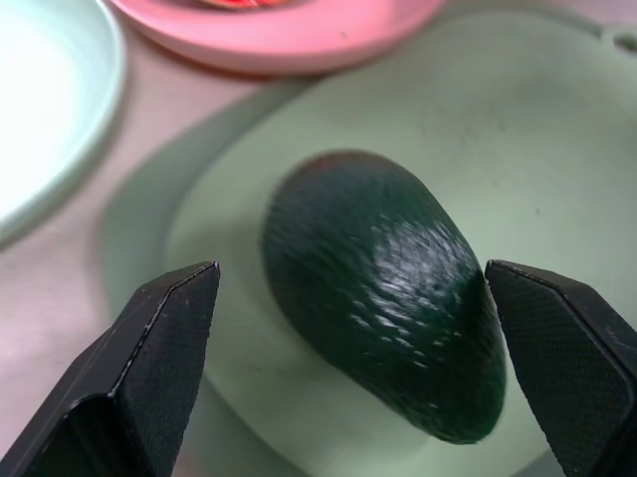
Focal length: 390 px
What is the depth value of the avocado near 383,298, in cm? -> Somewhere near 9.2 cm.
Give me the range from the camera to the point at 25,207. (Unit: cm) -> Depth: 14.7 cm.
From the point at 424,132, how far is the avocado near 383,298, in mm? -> Approximately 118 mm.
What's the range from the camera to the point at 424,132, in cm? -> 18.5 cm or so.
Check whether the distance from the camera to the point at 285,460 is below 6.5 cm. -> No
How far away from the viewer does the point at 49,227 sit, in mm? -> I'd estimate 146 mm.
